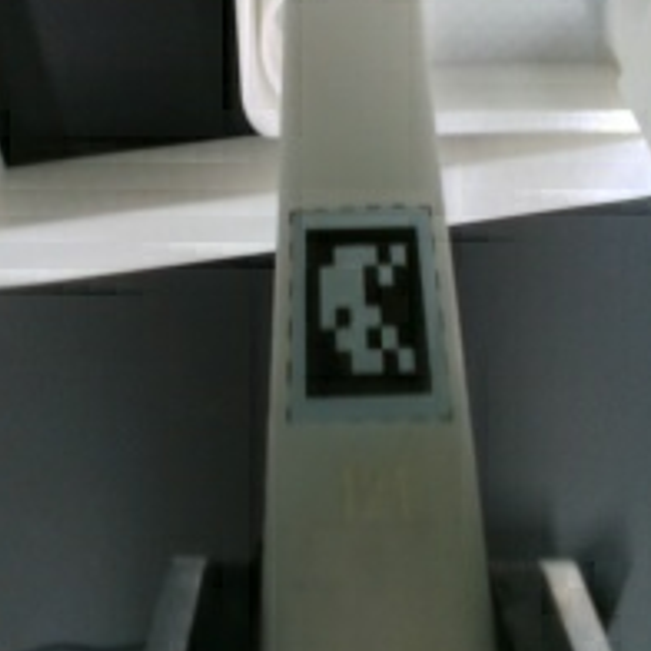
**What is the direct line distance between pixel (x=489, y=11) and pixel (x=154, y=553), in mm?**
320mm

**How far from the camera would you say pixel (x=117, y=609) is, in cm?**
43.4cm

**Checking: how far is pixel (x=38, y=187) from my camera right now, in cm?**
25.8cm

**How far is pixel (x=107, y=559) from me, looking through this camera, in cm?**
40.5cm

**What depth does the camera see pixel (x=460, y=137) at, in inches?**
9.8in

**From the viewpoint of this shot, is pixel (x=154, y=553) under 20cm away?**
no

